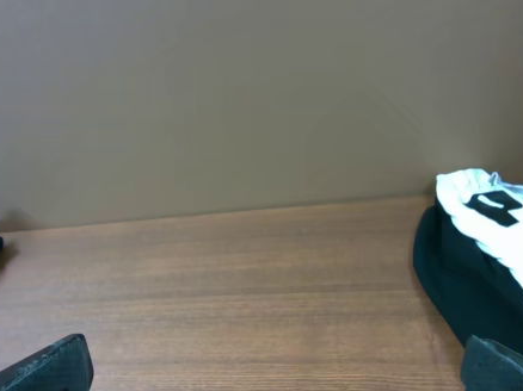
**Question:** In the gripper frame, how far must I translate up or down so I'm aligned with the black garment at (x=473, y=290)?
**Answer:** Down by 150 millimetres.

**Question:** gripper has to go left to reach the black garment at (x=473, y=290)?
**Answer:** Nope.

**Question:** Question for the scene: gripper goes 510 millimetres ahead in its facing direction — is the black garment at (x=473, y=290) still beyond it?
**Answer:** Nope.

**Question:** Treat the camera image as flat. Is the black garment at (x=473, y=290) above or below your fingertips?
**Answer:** Above.

